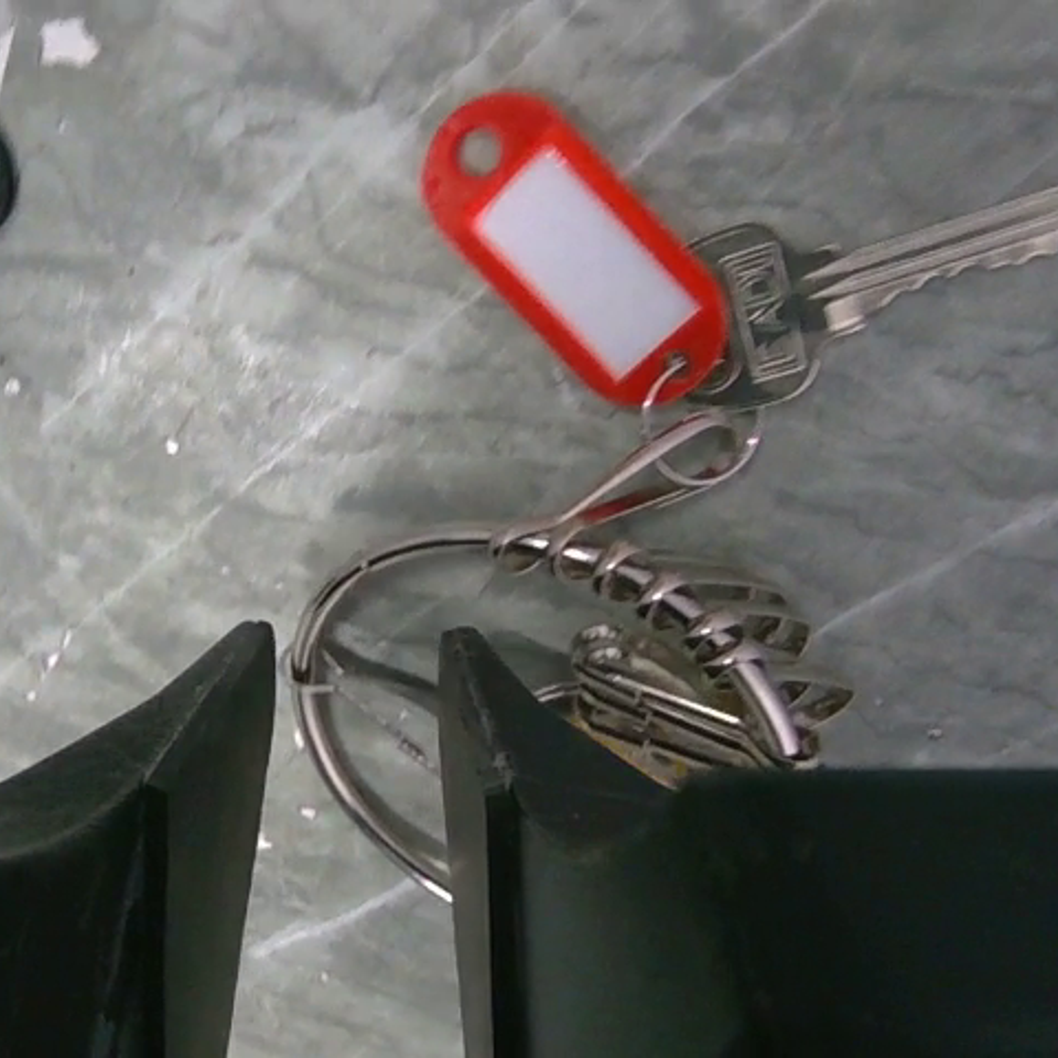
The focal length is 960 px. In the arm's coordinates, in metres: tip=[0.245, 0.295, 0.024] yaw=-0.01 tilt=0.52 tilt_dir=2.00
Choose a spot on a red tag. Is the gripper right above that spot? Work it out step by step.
Red tag: at (571, 245)
Going straight down, the gripper lands at: (378, 606)
Gap right in the image ~ 0.028 m
Gap up in the image ~ 0.060 m
Image right, in the arm's axes = (cos(yaw), sin(yaw)) = (cos(-0.01), sin(-0.01)) = (1.000, -0.010)
Image up, in the arm's axes = (-sin(yaw), cos(yaw)) = (0.010, 1.000)
Move = gap right * image right + gap up * image up = 0.028 * (1.000, -0.010) + 0.060 * (0.010, 1.000) = (0.029, 0.060) m
Target = tip + move = (0.245, 0.295) + (0.029, 0.060) = (0.274, 0.355) m
Distance to move = sqrt(0.029**2 + 0.060**2) = 0.067 m
Lined up (within 0.02 m)? 0.067 >= 0.02, so no
